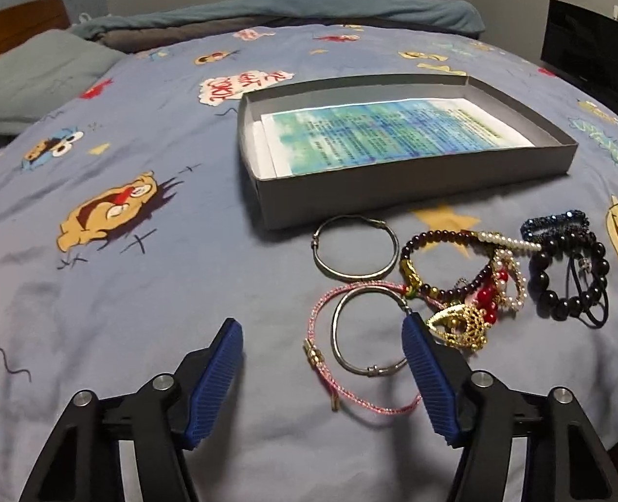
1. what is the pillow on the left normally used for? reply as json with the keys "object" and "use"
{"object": "pillow", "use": "resting your head on in bed"}
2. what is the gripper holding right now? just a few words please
nothing, it's open
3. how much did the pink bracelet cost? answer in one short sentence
i can't tell its price from a photo.
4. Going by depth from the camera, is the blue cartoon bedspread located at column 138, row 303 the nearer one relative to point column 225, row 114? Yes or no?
yes
